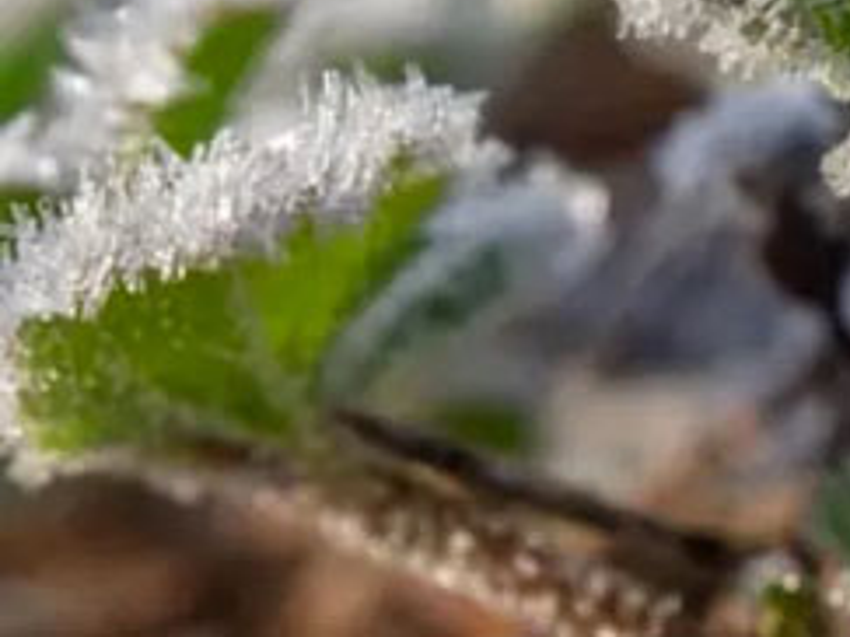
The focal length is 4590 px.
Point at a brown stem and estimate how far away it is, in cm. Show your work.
Position in the image: (540, 495)
Edges: (334, 418), (739, 565)
Apparent size = √((739 - 334)² + (565 - 418)²) = 431 px
Physical size ≈ 1.8 cm
Distance from the camera = focal length × physical size / apparent size = 4590 × 1.8 / 431 = 19.2 cm
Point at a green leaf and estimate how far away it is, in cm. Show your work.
Position in the image: (211, 341)
Edges: (26, 428), (442, 190)
Apparent size = √((442 - 26)² + (428 - 190)²) = 479 px
Physical size ≈ 1.9 cm
Distance from the camera = focal length × physical size / apparent size = 4590 × 1.9 / 479 = 18.2 cm
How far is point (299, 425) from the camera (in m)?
0.18
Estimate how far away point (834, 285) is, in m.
0.20
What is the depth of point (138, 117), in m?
0.18
